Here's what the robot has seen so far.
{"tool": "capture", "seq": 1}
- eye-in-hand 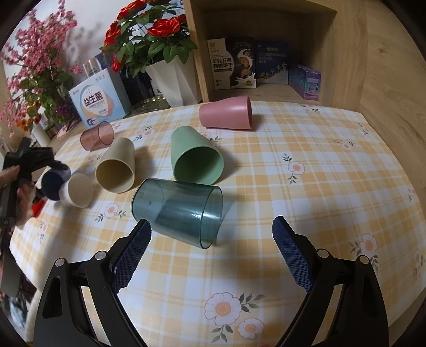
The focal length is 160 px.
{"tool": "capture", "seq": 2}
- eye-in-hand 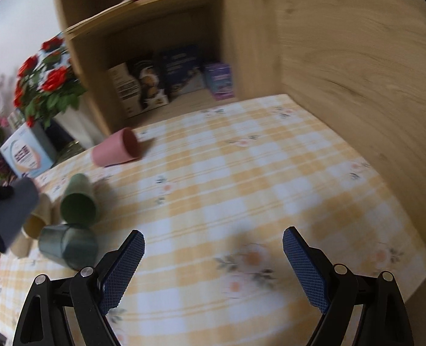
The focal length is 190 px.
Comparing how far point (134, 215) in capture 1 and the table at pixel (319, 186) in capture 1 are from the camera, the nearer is point (134, 215) in capture 1.
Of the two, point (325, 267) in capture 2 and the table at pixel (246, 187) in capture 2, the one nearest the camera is point (325, 267) in capture 2.
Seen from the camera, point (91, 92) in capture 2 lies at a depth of 40.0 centimeters.
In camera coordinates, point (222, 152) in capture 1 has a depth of 29.6 centimeters.
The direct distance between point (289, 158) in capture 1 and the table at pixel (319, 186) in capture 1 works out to 7.7 centimeters.
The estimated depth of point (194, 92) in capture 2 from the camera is 71.7 centimeters.
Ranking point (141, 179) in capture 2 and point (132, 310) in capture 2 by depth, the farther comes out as point (141, 179) in capture 2.
